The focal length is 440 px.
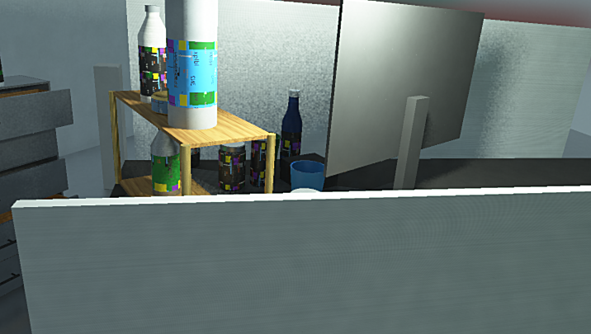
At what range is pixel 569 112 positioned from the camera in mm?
1903

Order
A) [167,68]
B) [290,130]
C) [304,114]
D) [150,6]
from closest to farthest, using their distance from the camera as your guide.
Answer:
[167,68] < [150,6] < [290,130] < [304,114]

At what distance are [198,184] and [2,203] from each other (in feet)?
3.758

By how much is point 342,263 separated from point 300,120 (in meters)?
0.673

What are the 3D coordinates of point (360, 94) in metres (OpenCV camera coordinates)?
(0.130, -0.146, 0.886)

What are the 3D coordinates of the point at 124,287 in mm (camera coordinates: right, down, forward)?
(-226, 159, 598)

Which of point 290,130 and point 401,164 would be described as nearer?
point 401,164

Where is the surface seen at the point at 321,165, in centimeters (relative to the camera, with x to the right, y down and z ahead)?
(6.1, -0.4, 103.9)

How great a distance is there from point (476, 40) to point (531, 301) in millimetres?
682

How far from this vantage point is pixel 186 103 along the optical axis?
31.08 inches

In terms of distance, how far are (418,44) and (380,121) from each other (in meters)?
0.192

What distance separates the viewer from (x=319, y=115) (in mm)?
1671

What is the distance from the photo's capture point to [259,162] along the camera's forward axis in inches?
44.75

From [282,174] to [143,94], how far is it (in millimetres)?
421

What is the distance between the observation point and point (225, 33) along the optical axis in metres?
1.499

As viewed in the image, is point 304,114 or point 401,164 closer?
point 401,164

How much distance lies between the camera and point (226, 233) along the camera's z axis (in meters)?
0.601

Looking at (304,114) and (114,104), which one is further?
(304,114)

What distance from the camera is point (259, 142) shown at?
111.8cm

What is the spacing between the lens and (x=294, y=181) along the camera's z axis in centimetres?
100.3

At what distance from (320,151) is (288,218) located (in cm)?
112.6

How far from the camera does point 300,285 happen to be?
65.6cm

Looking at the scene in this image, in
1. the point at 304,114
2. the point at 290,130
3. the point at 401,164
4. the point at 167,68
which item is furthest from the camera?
the point at 304,114
